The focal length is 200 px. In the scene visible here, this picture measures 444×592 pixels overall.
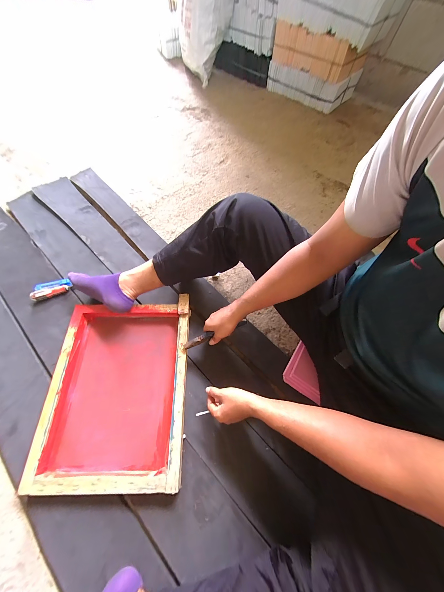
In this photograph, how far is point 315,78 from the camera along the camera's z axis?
1.09 meters

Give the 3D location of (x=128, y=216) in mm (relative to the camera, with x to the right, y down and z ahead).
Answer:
(-384, -327, 837)

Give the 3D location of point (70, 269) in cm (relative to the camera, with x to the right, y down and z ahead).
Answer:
(-55.3, -9.7, 74.5)

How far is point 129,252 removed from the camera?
0.76m

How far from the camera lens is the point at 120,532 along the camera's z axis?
44.7 cm

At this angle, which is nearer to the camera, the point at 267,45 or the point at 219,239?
the point at 219,239

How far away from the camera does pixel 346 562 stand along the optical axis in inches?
13.09

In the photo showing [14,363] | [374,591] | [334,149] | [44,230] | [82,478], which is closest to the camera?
[374,591]

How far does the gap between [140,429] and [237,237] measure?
573mm

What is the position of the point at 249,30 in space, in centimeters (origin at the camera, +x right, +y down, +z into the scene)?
(16.2, -154.4, 118.6)

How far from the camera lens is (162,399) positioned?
1.873ft

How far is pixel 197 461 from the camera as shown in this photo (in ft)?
1.68

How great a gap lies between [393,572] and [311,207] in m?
1.01

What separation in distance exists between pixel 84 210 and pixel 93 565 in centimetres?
107.6

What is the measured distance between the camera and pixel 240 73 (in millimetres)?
1346

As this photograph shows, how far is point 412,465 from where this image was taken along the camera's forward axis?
25.5cm

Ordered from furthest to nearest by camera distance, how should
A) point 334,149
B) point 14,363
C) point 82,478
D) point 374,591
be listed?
point 334,149 > point 14,363 > point 82,478 > point 374,591

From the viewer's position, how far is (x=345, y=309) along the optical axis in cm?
40.9

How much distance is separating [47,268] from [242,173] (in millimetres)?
910

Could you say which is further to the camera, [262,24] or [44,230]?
[262,24]

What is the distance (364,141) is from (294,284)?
48.57 inches

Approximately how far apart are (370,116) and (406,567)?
2020 millimetres

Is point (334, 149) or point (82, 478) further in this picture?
point (334, 149)
